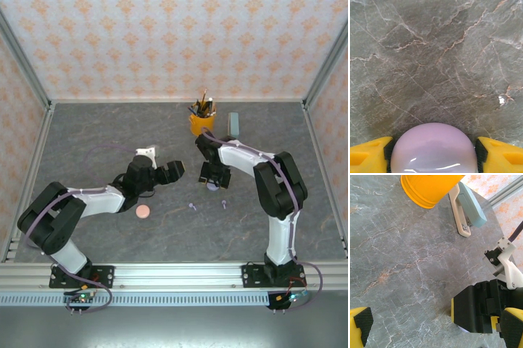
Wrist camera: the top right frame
The round lilac charging case at (x=433, y=151) lies roughly 2 centimeters from the fingertips.
